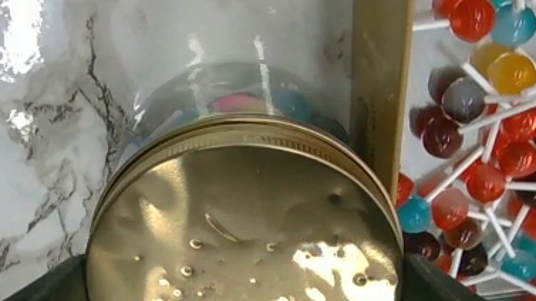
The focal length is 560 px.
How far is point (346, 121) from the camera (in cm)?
19.9
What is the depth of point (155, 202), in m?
0.13
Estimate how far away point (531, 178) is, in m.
0.21
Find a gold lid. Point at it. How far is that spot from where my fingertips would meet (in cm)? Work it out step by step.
Where the fingertips would meet: pixel (248, 269), depth ≈ 14.9 cm
Gold lid: pixel (246, 250), depth ≈ 13.6 cm
Forward = object depth − fingertip depth = 13.6 − 14.9 = -1.3 cm
Right of the fingertips ≈ 0.0 cm
Down from the fingertips ≈ -0.6 cm
Straight-line distance = √(forward² + right² + down²) = √((-1.3)² + 0.0² + (-0.6)²) = 1.4 cm
